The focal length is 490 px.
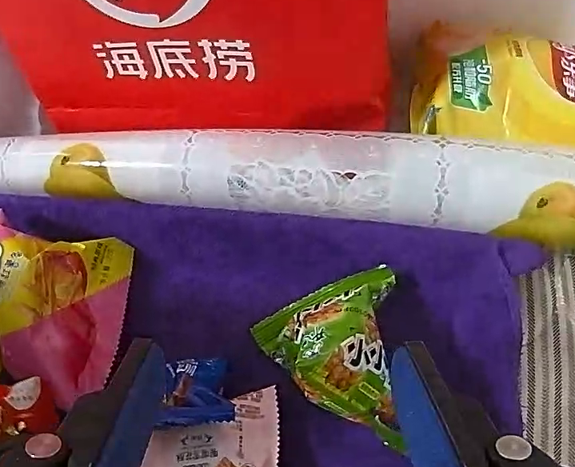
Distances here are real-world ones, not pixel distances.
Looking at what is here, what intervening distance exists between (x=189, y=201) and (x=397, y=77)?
174 mm

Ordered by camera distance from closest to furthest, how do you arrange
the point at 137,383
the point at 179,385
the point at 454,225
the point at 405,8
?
the point at 137,383 < the point at 179,385 < the point at 454,225 < the point at 405,8

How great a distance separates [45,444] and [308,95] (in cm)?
21.5

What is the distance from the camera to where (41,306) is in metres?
0.216

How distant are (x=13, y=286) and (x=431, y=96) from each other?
0.821 feet

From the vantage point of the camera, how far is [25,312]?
0.208 meters

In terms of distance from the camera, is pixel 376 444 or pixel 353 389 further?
pixel 376 444

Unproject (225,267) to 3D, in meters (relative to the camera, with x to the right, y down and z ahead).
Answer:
(-0.033, 0.018, 0.262)

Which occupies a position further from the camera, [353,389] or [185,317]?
[185,317]

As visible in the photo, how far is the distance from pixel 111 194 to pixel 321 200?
0.114 meters

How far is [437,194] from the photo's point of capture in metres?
0.221

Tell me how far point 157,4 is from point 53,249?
0.134 meters

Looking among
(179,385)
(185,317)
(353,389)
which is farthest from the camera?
(185,317)

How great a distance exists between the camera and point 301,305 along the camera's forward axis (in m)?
0.235

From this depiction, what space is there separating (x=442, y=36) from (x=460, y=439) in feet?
0.933

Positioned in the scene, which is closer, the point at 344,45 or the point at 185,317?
the point at 344,45

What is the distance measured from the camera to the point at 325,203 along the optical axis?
0.235 meters

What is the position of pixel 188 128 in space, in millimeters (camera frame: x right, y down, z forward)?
(-60, -63, 288)

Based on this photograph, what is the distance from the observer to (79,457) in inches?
2.81

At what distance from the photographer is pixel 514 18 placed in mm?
306

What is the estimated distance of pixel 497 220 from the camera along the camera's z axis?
219mm

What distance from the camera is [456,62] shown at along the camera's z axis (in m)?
0.274

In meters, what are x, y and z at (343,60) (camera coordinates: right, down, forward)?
(0.028, -0.085, 0.230)
